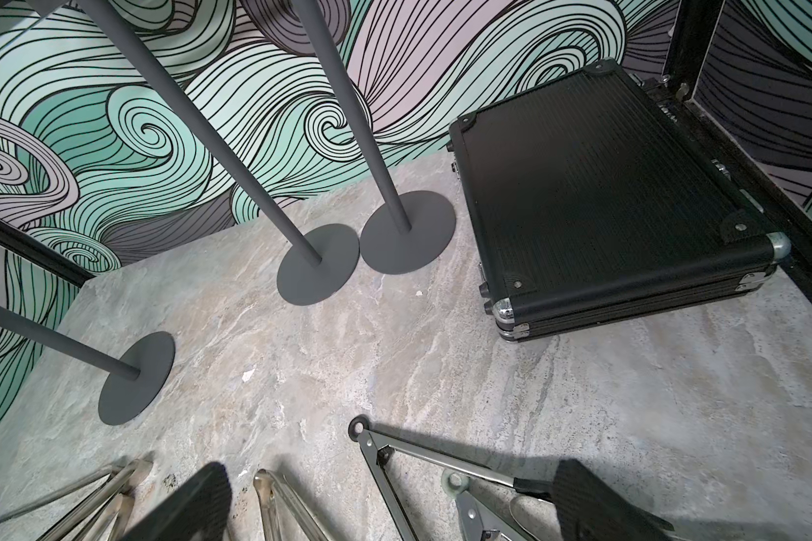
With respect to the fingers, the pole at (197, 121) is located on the left.
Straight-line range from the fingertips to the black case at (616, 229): 30.1 centimeters.
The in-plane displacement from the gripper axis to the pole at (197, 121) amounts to 17.8 centimeters to the left and 8.3 centimeters up.
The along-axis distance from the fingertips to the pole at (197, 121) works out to 27.9 centimeters.
